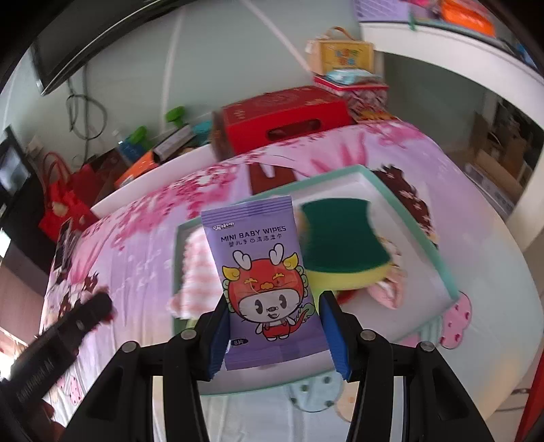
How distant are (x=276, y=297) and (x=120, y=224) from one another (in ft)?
1.475

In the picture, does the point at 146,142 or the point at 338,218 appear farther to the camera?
the point at 146,142

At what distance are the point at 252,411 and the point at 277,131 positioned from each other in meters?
0.543

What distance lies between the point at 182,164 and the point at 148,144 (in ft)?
1.035

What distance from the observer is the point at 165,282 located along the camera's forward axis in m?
0.265

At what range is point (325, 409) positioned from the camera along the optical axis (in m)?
0.142

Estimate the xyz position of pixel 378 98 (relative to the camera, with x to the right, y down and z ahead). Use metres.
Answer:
(0.328, -0.451, 0.496)

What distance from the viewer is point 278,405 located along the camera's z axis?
0.153 metres

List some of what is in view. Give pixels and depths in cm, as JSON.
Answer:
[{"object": "sponge", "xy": [343, 245], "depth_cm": 16.8}]

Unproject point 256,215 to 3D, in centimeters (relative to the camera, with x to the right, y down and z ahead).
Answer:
(-1.2, -1.5, 12.6)

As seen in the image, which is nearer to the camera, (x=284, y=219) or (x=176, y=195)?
(x=284, y=219)

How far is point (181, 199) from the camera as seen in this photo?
0.371m

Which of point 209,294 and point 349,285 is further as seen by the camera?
point 209,294

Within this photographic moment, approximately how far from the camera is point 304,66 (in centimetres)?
54.3

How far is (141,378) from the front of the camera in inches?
2.12

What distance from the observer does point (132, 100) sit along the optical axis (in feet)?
1.546

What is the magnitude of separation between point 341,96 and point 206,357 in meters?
0.659

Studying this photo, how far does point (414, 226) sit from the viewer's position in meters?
0.205
